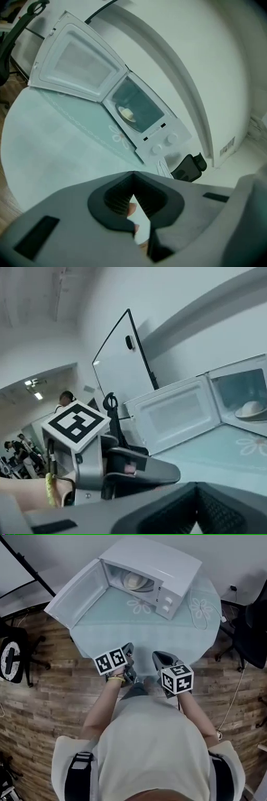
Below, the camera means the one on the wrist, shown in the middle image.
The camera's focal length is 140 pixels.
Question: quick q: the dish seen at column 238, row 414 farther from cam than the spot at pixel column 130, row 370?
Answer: No.

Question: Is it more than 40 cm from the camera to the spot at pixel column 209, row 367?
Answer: Yes.

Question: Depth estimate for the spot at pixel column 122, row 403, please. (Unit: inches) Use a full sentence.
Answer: The distance between the lens and the spot at pixel column 122, row 403 is 65.7 in.

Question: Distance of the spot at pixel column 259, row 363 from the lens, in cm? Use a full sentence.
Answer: Along the camera's viewing axis, the spot at pixel column 259, row 363 is 22.3 cm out.

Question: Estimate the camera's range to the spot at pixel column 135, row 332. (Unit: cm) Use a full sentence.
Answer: Relative to the camera, the spot at pixel column 135, row 332 sits at a depth of 110.7 cm.

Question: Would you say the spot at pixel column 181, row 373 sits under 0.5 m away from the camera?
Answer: No.

